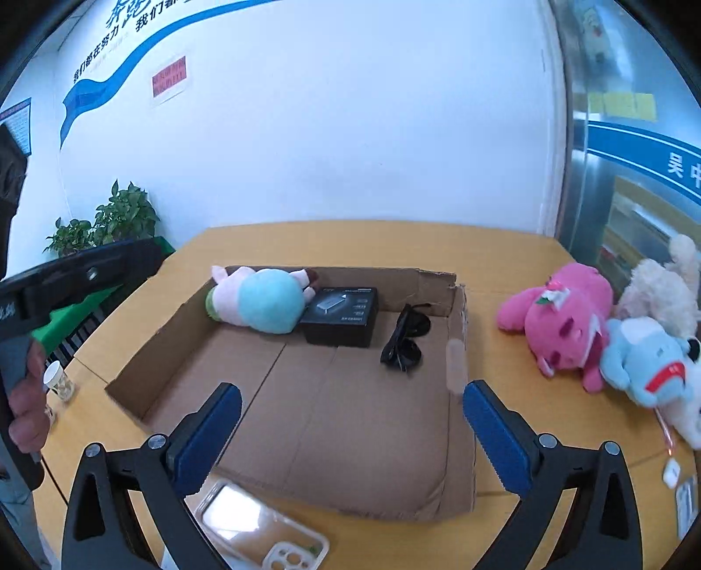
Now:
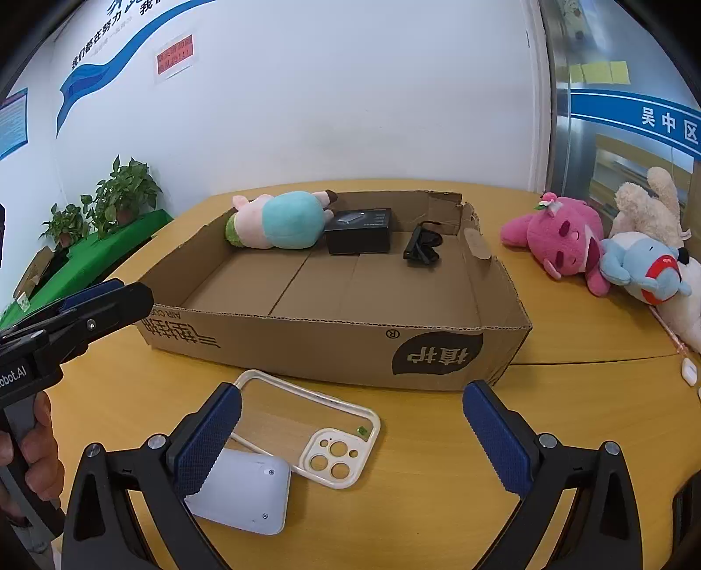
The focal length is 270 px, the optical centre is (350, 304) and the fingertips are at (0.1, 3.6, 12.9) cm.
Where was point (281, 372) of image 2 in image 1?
[249, 488]
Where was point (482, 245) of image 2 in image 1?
[461, 368]
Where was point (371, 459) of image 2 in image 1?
out of view
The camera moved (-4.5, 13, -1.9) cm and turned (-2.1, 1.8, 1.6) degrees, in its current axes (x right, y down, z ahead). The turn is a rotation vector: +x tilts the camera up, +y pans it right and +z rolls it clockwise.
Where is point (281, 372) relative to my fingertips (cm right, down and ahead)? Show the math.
In image 1: (249, 488)
Lens distortion: too large to triangulate
Estimated depth ~ 25.2 cm
Right of the camera ~ -6.8 cm
Down from the camera ~ 6.6 cm
Offset = (right, down, depth) - fingertips = (-6.8, 6.6, 25.2) - (0.1, 3.6, 12.9) = (-6.9, 3.0, 12.3) cm
Between the fingers? no
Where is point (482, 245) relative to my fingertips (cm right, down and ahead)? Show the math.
In image 1: (461, 368)
Lens distortion: too large to triangulate
Estimated depth ~ 29.4 cm
Right of the camera ~ 16.0 cm
Down from the camera ~ -7.2 cm
Offset = (right, down, depth) - fingertips = (16.0, -7.2, 29.4) - (0.1, 3.6, 12.9) = (15.9, -10.8, 16.5) cm
Between the fingers? no
